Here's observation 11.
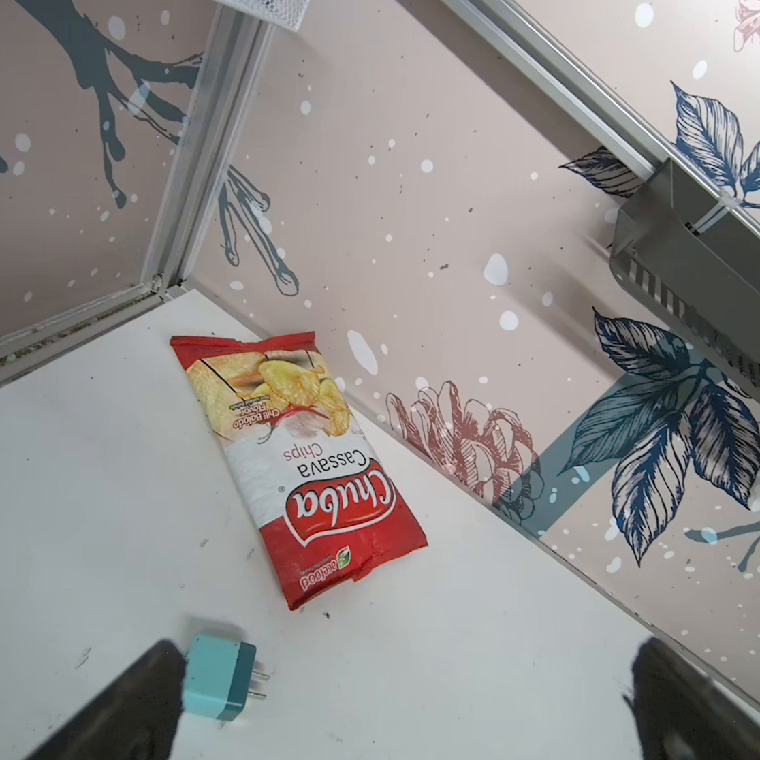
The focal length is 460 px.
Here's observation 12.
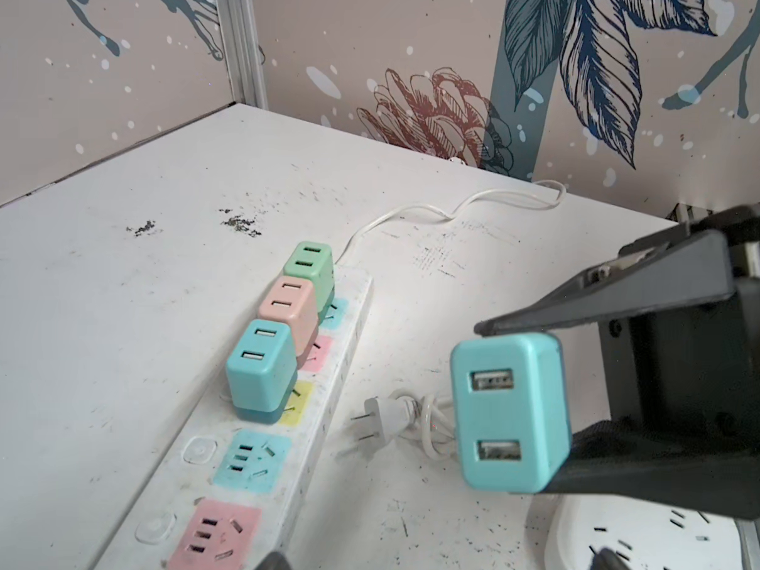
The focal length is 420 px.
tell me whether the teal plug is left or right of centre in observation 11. left
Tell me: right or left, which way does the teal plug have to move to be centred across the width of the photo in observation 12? left
